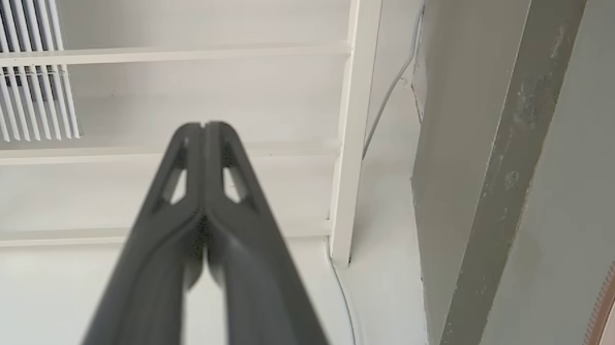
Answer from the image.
In this picture, how far from the camera is the surface at (133,186)?
(A) 104.2 cm (B) 57.6 cm
(A)
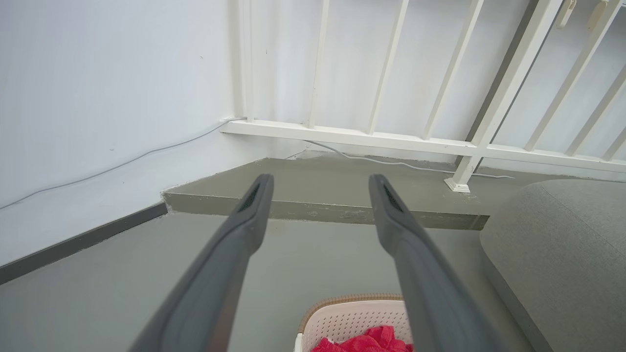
In this picture, how far from the camera is the surface at (528,295)?
(A) 47.0 cm (B) 30.1 cm
(A)
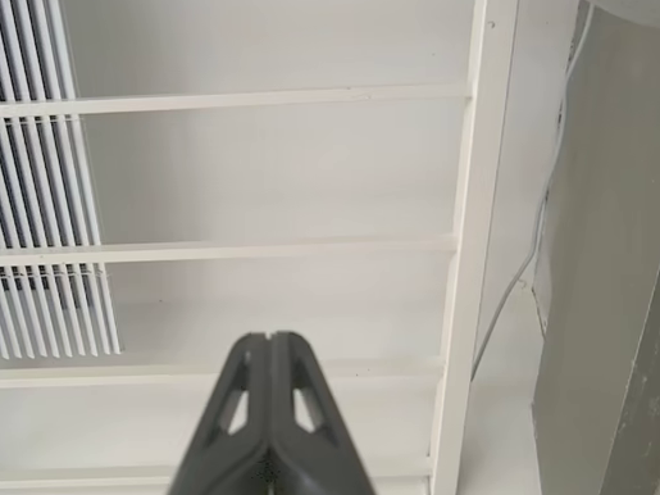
In this picture, how far from the camera is the surface at (354,399)?
(A) 48.9 cm (B) 106.5 cm
(B)
